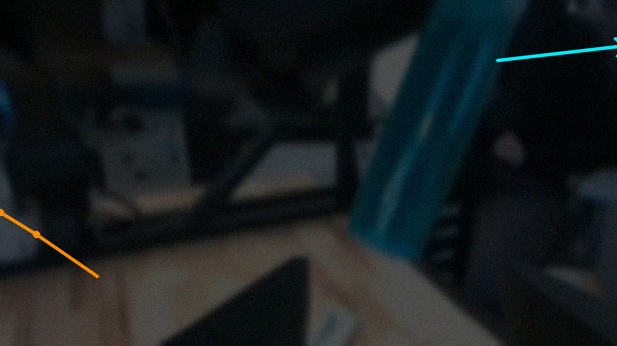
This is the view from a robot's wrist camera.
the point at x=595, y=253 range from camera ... 116.7 centimetres
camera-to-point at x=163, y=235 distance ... 59.2 centimetres
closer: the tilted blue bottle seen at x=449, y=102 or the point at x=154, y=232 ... The tilted blue bottle seen at x=449, y=102
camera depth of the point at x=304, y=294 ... 10.1 centimetres
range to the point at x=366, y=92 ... 64.2 centimetres
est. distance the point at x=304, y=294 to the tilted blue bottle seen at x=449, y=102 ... 5.6 centimetres
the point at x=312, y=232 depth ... 62.8 centimetres
